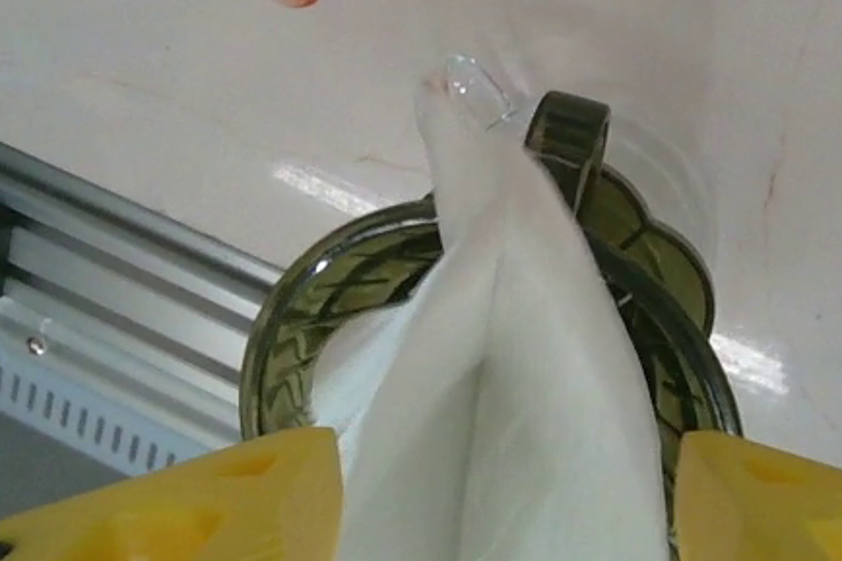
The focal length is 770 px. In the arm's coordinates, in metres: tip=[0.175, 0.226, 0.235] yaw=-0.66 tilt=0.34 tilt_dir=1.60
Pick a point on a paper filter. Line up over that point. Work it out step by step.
Paper filter: at (503, 408)
Where the gripper would land: (552, 362)
Gap right in the image: about -0.009 m
Gap up in the image: about -0.010 m
Image right, in the arm's axes = (cos(yaw), sin(yaw)) = (cos(-0.66), sin(-0.66)) = (0.790, -0.613)
Image up, in the arm's axes = (-sin(yaw), cos(yaw)) = (0.613, 0.790)
Move = gap right * image right + gap up * image up = -0.009 * (0.790, -0.613) + (-0.010) * (0.613, 0.790) = (-0.013, -0.002) m
Target = tip + move = (0.175, 0.226) + (-0.013, -0.002) = (0.162, 0.224) m
Distance to move = sqrt((-0.013)^2 + (-0.002)^2) = 0.013 m
Lined up to begin with (within 0.02 m)? 0.013 < 0.02, so yes
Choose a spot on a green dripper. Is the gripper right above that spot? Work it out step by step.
Green dripper: at (280, 313)
Where the gripper would land: (552, 362)
Gap right in the image: about -0.060 m
Gap up in the image: about -0.004 m
Image right, in the arm's axes = (cos(yaw), sin(yaw)) = (cos(-0.66), sin(-0.66)) = (0.790, -0.613)
Image up, in the arm's axes = (-sin(yaw), cos(yaw)) = (0.613, 0.790)
Move = gap right * image right + gap up * image up = -0.060 * (0.790, -0.613) + (-0.004) * (0.613, 0.790) = (-0.050, 0.034) m
Target = tip + move = (0.175, 0.226) + (-0.050, 0.034) = (0.125, 0.260) m
Distance to move = sqrt((-0.050)^2 + 0.034^2) = 0.060 m
Lined up (within 0.02 m)? 0.060 >= 0.02, so no
